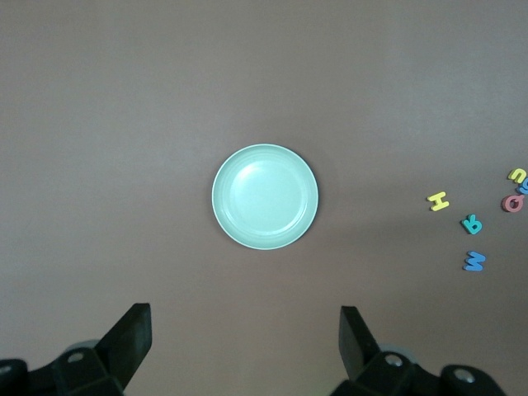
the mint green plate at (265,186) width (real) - 19.8 cm
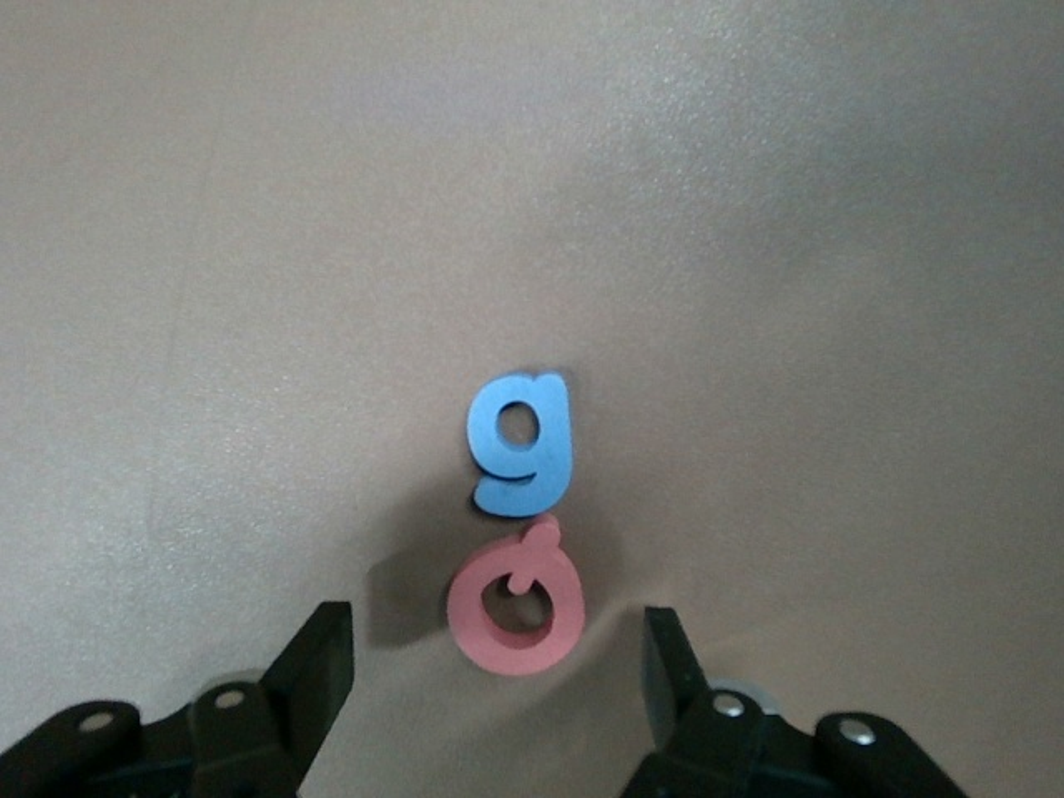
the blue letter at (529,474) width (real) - 2.3 cm
